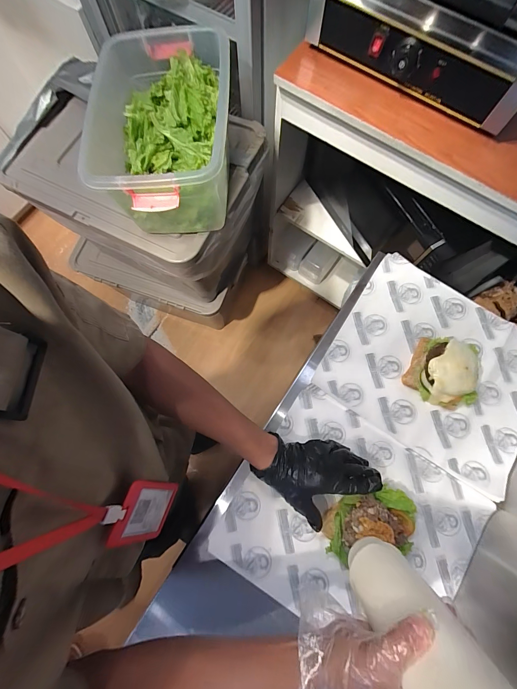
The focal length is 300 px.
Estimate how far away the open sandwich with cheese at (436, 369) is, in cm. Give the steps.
Opposite edges: (402, 375), (479, 375)
Actual size ≈ 13.3 cm
Apparent size = 479 - 402 = 77 px
Distance = focal length × actual size / apparent size = 300 × 13.3 / 77 = 51.8 cm
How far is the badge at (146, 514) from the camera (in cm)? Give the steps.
Opposite edges: (106, 546), (176, 484)
Actual size ≈ 11.5 cm
Apparent size = √((176 - 106)² + (546 - 484)²) = 94 px
Distance = focal length × actual size / apparent size = 300 × 11.5 / 94 = 36.7 cm
